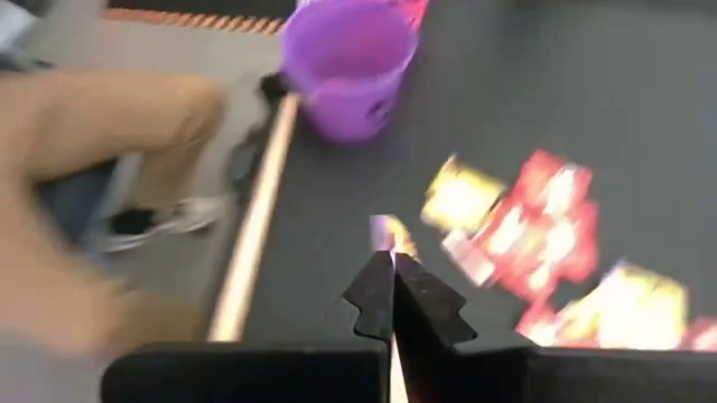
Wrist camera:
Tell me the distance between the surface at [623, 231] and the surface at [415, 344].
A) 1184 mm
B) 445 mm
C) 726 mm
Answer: B) 445 mm
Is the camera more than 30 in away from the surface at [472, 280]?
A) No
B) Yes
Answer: A) No
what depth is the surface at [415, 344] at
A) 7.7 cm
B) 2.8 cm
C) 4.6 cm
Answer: A) 7.7 cm
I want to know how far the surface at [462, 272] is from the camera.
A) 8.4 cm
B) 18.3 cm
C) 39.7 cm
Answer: C) 39.7 cm
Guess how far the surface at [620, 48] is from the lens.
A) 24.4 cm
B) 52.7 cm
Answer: B) 52.7 cm
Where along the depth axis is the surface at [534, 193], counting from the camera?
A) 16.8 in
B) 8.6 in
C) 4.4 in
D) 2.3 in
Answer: A) 16.8 in
